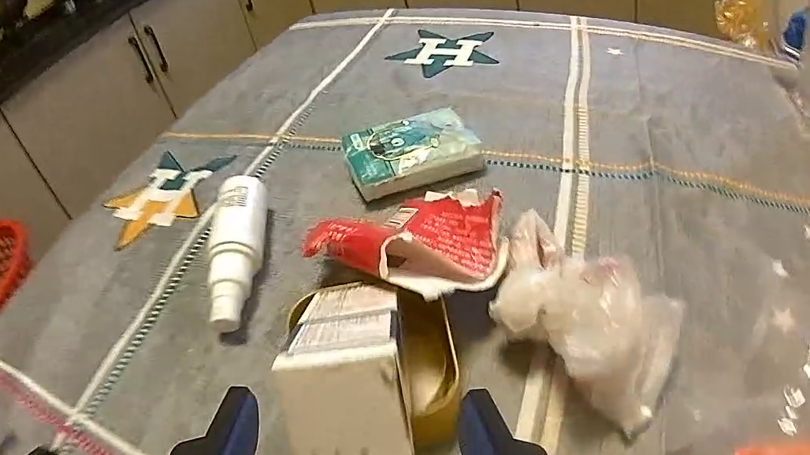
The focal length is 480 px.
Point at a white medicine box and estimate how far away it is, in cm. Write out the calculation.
Position in the image: (336, 370)
Opposite edges: (276, 386), (402, 372)
Apparent size = √((402 − 276)² + (386 − 372)²) = 127 px
True size ≈ 3.4 cm
Depth = focal length × true size / apparent size = 480 × 3.4 / 127 = 12.9 cm
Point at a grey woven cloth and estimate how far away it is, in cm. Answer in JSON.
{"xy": [664, 149], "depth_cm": 25.8}
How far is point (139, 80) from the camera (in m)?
0.99
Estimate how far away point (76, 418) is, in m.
0.21
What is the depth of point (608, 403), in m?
0.15
